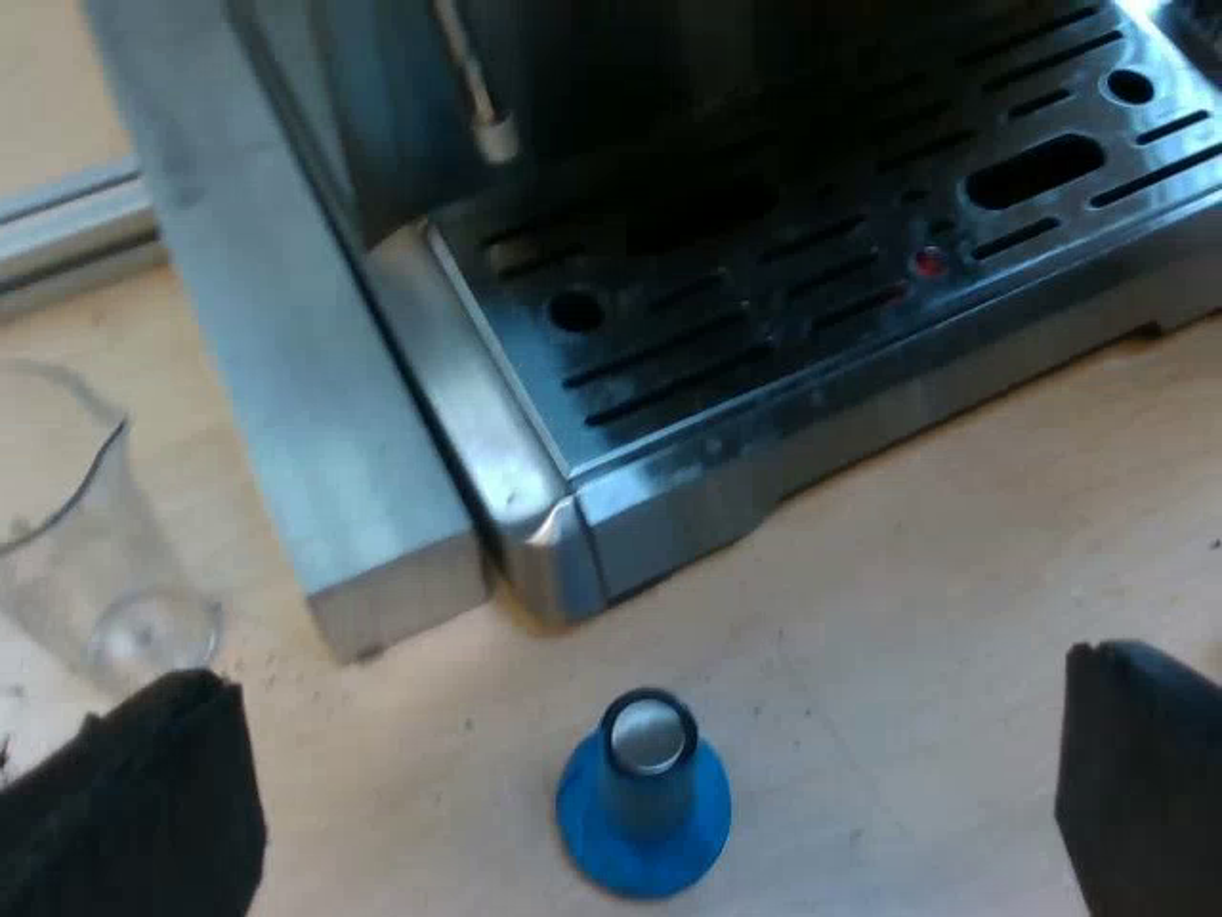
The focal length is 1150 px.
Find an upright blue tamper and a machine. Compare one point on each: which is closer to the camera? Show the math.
Upright blue tamper: at (646, 793), depth ≈ 28.5 cm
Machine: at (802, 325), depth ≈ 36.2 cm
Depths: 28.5 < 36.2
Closer: upright blue tamper
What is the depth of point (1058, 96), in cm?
41.6
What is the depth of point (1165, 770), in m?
0.10
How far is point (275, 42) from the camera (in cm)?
40.0
